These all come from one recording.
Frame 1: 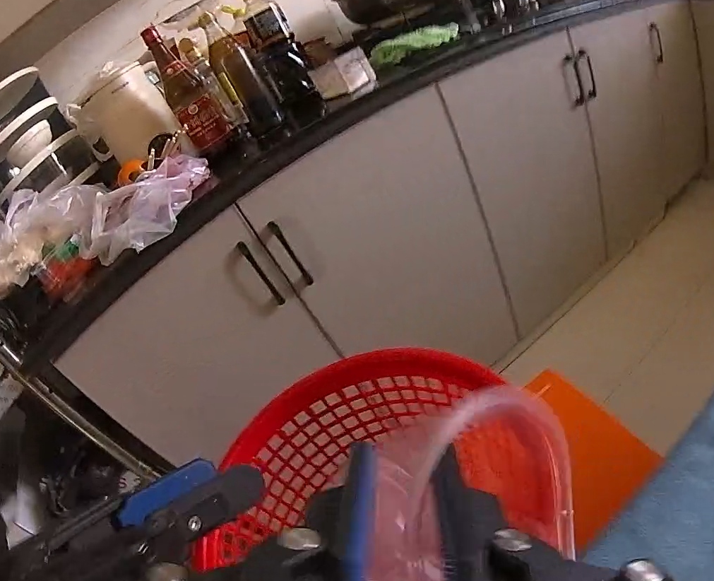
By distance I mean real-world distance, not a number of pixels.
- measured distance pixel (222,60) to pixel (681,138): 1354 millimeters
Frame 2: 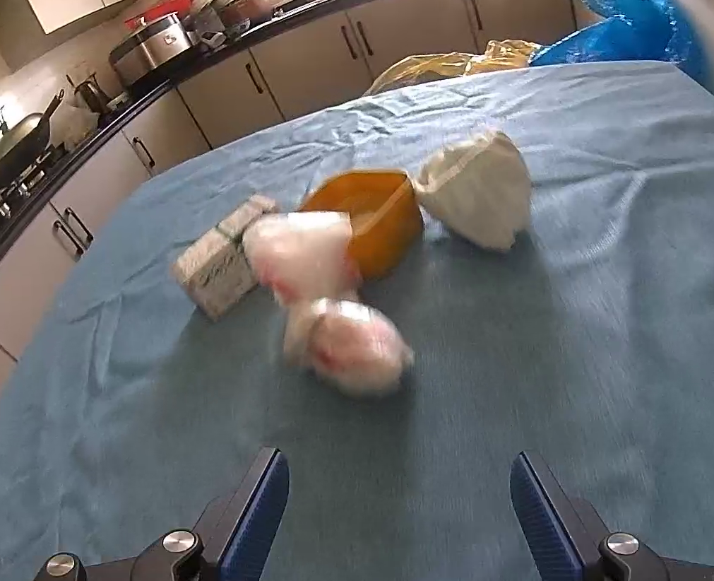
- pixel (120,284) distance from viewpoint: 365 millimeters
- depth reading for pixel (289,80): 1401 millimeters
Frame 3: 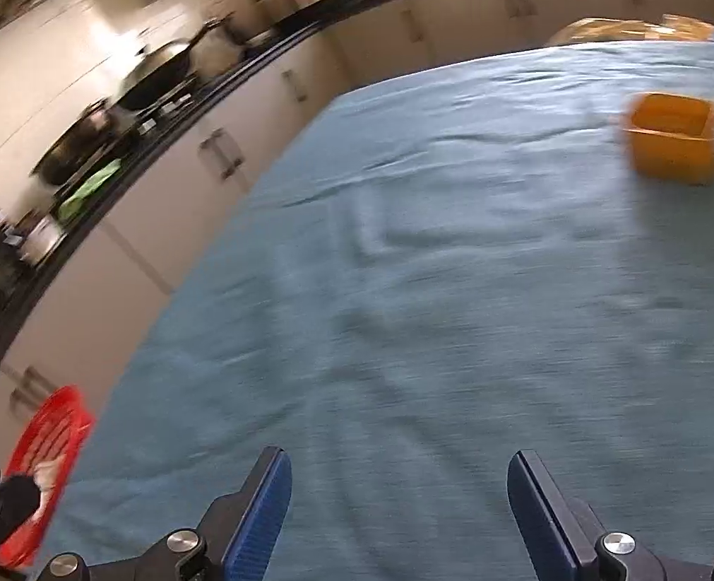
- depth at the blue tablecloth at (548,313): 184 millimeters
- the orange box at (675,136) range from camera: 184 millimeters
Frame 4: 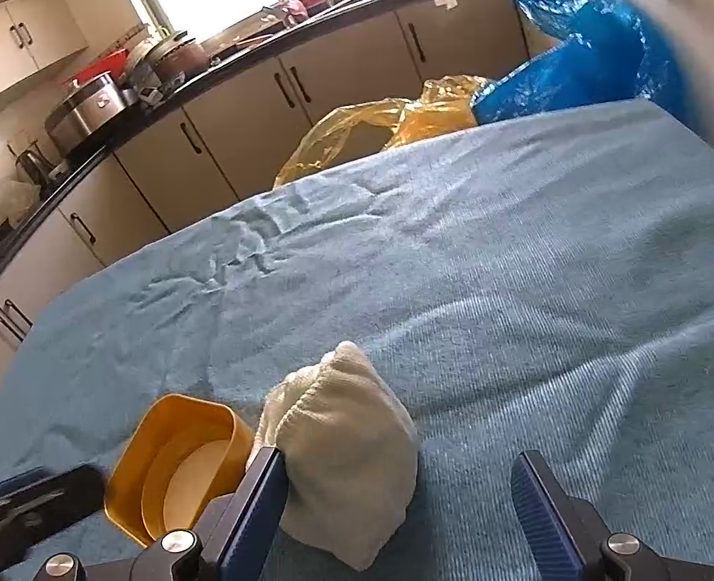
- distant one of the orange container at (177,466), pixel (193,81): Pixel (193,81)
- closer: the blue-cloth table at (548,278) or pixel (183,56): The blue-cloth table at (548,278)
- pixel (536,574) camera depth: 99 millimeters
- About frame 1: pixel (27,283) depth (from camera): 574 millimeters
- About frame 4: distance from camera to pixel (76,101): 1211 millimeters
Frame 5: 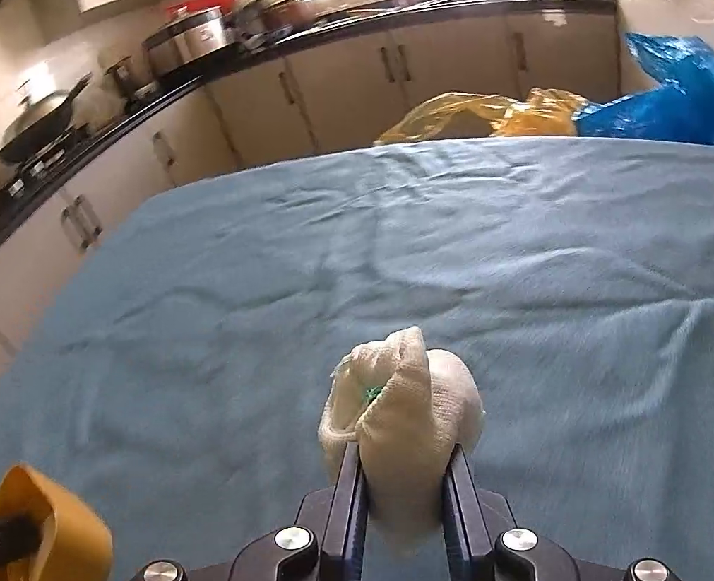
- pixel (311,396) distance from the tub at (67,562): 141 millimeters
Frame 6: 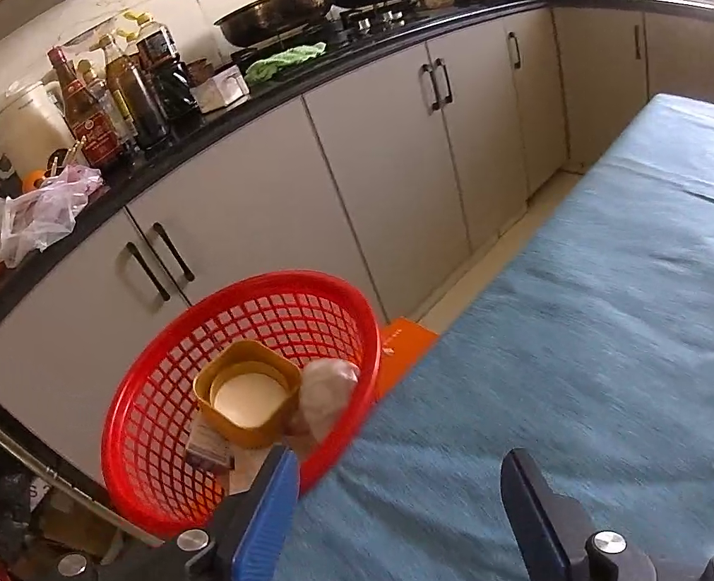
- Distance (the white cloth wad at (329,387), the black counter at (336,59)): 761 millimeters
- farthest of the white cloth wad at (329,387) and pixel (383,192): Pixel (383,192)
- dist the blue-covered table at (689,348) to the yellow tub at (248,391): 283 millimeters
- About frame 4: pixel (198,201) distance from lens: 1505 millimeters
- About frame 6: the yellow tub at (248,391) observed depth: 300 millimeters
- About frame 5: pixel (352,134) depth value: 1463 millimeters
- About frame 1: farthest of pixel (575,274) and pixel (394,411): Pixel (575,274)
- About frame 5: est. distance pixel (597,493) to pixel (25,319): 1157 millimeters
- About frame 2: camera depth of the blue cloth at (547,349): 165 millimeters
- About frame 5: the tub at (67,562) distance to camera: 102 millimeters
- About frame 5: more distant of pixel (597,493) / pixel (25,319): Pixel (25,319)
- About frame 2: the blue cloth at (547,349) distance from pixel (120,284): 363 millimeters
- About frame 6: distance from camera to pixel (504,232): 1444 millimeters
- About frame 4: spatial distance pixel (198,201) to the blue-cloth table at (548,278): 1519 millimeters
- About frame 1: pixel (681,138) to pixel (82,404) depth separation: 450 millimeters
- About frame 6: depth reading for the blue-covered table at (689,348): 173 millimeters
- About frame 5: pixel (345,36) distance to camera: 1238 millimeters
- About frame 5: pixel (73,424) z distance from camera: 250 millimeters
